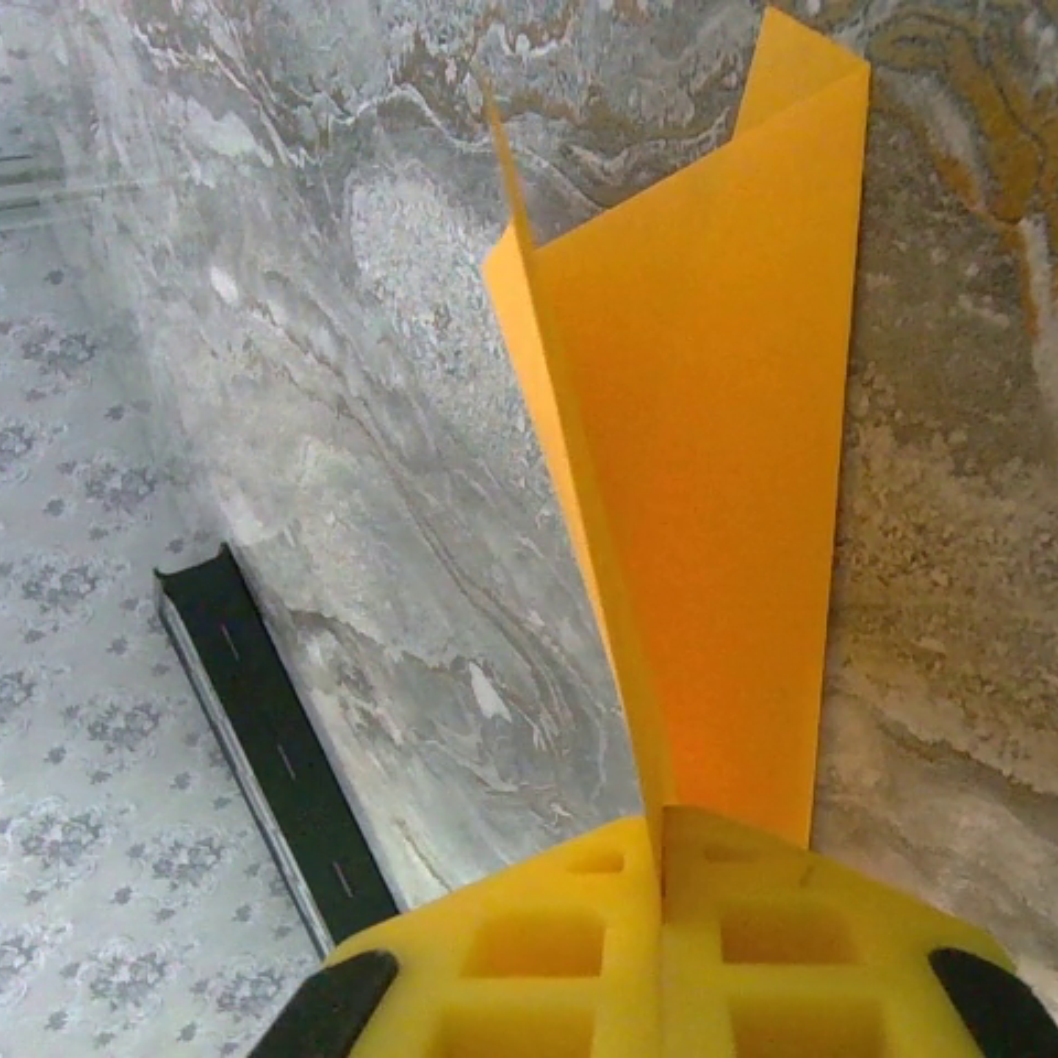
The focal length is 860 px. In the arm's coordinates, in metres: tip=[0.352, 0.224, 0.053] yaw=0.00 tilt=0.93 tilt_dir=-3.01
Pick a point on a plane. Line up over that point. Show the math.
Plane: at (717, 441)
Where the gripper would land: (882, 712)
Gap right in the image ≈ -0.025 m
Gap up in the image ≈ 0.032 m
Image right, in the arm's axes = (cos(yaw), sin(yaw)) = (cos(0.00), sin(0.00)) = (1.000, 0.000)
Image up, in the arm's axes = (-sin(yaw), cos(yaw)) = (0.000, 1.000)
Move = gap right · image right + gap up · image up = -0.025 · (1.000, 0.000) + 0.032 · (0.000, 1.000) = (-0.025, 0.032) m
New position = tip + move = (0.352, 0.224) + (-0.025, 0.032) = (0.327, 0.256) m
Length of the move = √((-0.025)² + 0.032²) = 0.041 m
Already lined up (within 0.02 m)? 0.041 ≥ 0.02, so no
